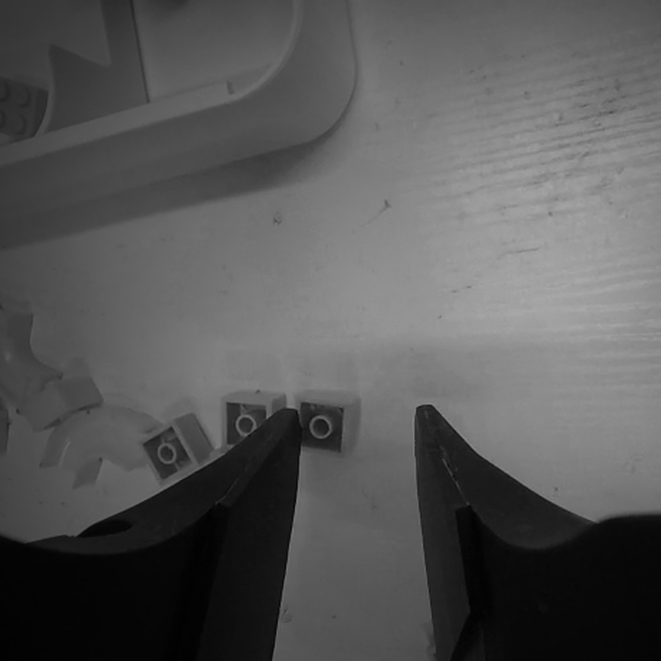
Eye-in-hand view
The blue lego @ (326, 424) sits 14 millimeters from the gripper's fingertips.
